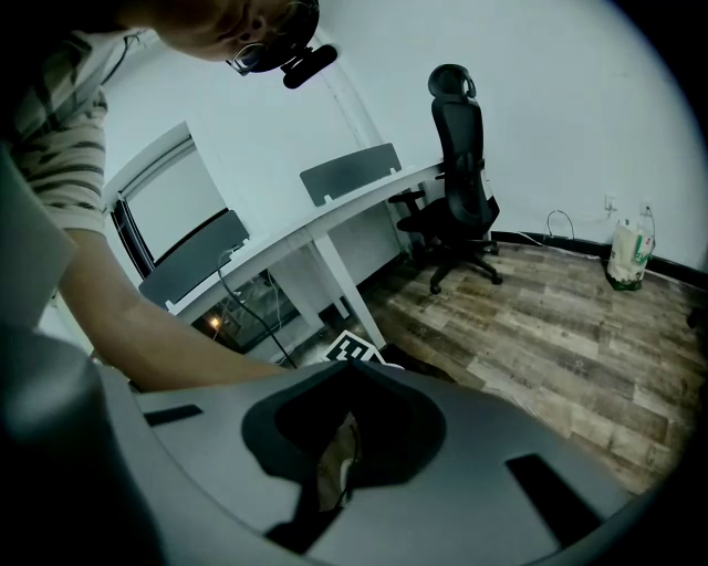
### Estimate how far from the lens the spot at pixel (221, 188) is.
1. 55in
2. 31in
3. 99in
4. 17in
2.

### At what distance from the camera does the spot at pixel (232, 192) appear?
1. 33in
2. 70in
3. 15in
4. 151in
1.

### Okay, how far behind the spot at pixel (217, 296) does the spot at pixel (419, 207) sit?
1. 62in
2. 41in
2.

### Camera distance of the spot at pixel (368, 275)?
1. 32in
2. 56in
2.

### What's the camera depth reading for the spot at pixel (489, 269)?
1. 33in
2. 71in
1.

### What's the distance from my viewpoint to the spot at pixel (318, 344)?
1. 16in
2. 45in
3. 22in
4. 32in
2.

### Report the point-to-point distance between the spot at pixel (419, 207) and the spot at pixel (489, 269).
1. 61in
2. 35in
2.

